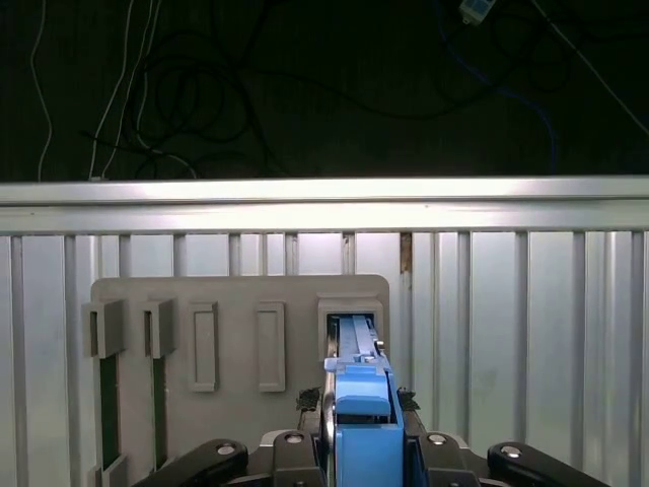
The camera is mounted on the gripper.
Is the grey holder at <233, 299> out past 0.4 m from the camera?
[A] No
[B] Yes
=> A
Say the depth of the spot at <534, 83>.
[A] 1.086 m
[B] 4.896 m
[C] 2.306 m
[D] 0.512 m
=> A
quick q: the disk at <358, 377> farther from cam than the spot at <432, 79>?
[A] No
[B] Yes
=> A
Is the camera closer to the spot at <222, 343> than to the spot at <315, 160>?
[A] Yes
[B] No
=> A
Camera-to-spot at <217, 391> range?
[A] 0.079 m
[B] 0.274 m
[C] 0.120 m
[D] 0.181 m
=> B
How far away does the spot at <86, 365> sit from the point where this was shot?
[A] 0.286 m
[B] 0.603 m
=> A
